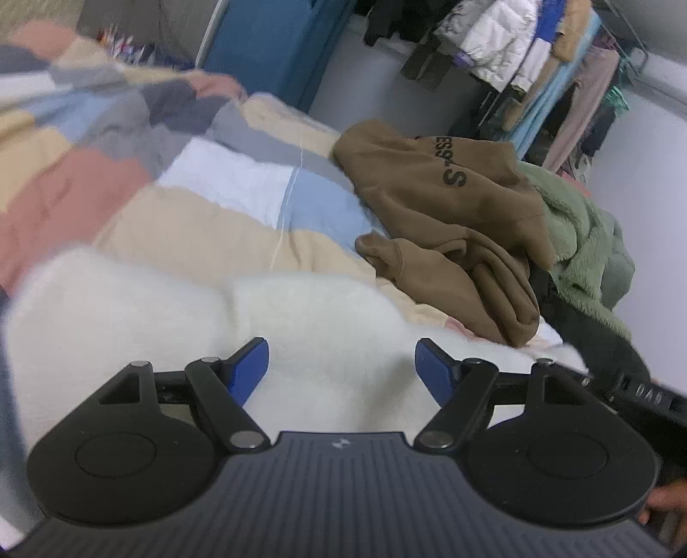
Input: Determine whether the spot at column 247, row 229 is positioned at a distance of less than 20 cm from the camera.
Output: no
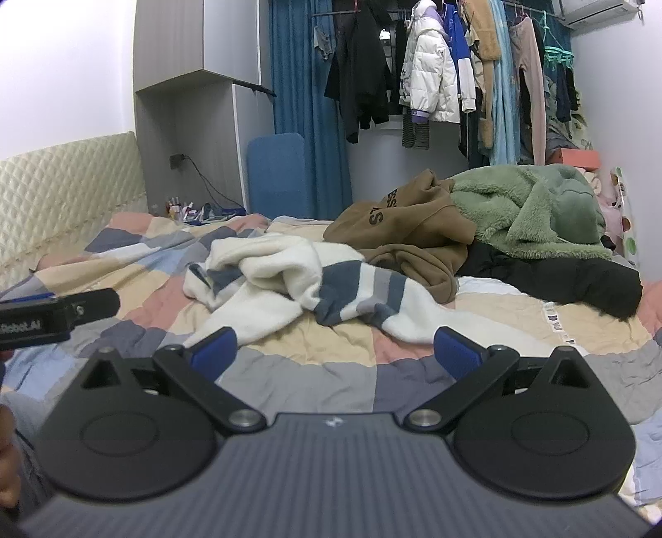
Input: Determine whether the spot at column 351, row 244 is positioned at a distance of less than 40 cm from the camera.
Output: no
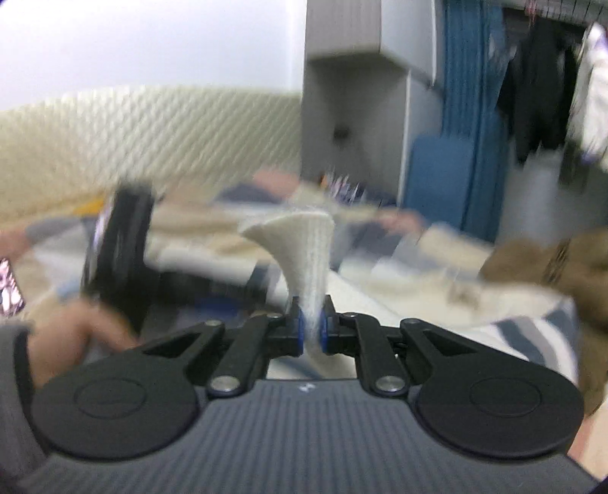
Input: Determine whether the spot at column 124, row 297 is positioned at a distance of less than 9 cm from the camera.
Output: no
